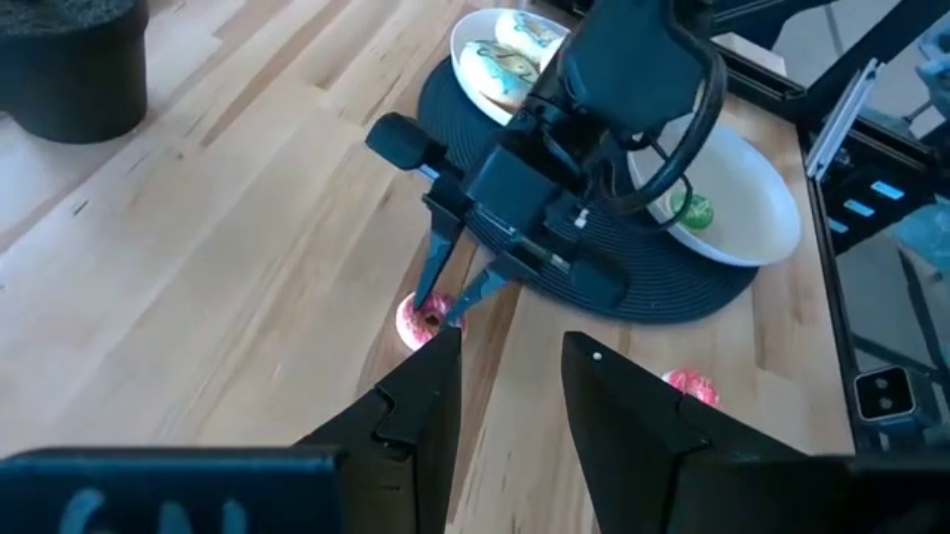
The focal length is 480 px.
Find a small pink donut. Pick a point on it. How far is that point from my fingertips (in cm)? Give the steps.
Where the fingertips would meet: at (522, 356), depth ≈ 11.0 cm
Small pink donut: at (417, 321), depth ≈ 33.5 cm
Ahead = object depth - fingertip depth = 33.5 - 11.0 = 22.5 cm
Right of the fingertips ≈ -5.2 cm
Down from the fingertips ≈ 1.5 cm
Distance = sqrt(ahead^2 + right^2 + down^2) = sqrt(22.5^2 + (-5.2)^2 + 1.5^2) = 23.1 cm
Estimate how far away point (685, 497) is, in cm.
6.0
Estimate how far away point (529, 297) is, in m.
0.387
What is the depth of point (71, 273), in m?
0.292
